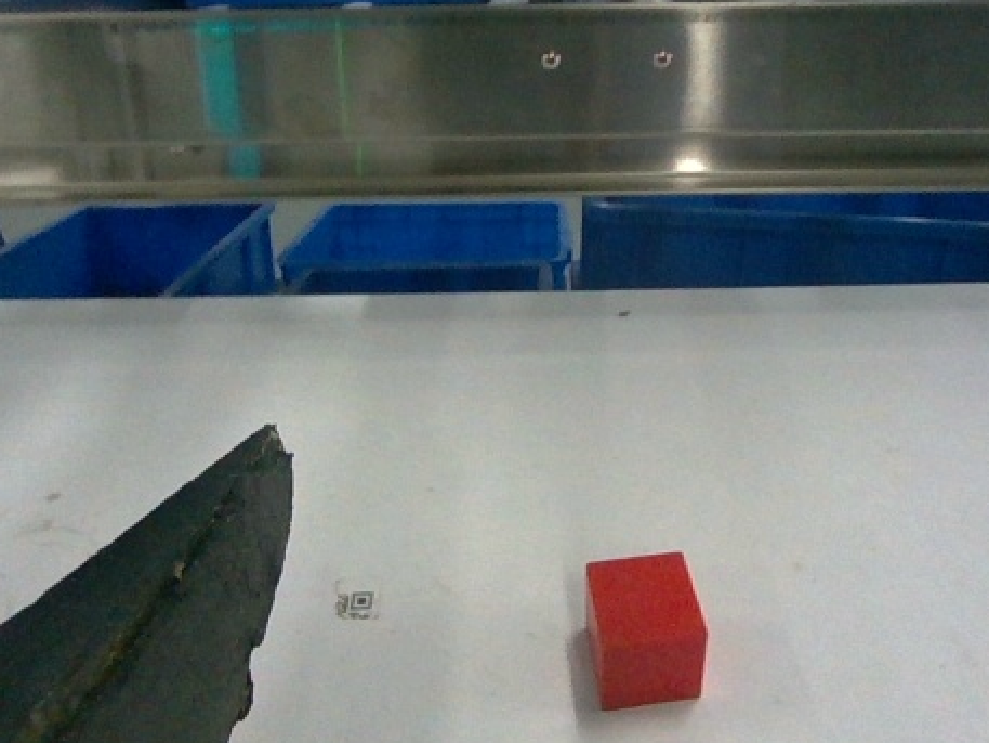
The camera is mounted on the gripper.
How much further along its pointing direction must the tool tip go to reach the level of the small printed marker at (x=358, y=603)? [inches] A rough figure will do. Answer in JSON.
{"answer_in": 6}
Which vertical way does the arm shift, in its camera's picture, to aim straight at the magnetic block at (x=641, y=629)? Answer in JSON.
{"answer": "down"}
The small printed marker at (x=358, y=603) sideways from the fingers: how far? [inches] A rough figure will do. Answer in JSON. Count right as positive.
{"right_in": -4}
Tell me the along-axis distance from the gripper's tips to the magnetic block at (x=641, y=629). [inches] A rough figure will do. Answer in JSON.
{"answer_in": 4}
